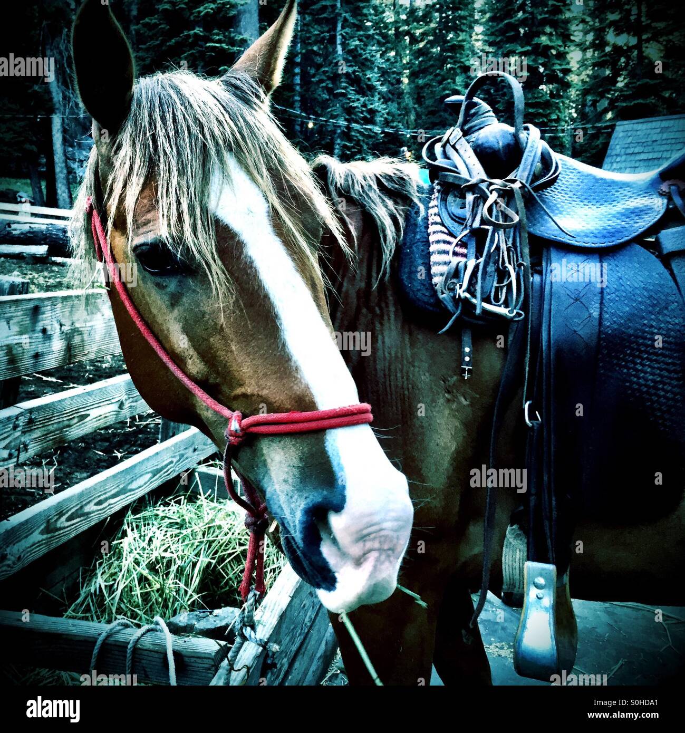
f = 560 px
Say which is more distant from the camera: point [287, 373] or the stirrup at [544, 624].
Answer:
I'd go with the stirrup at [544, 624].
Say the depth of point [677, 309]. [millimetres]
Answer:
It's roughly 790mm from the lens.
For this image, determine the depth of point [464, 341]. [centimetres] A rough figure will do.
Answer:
The depth is 81cm.
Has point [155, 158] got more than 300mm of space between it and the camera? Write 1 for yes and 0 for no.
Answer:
1
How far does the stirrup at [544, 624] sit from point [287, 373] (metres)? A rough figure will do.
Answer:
Best guess: 0.54m.
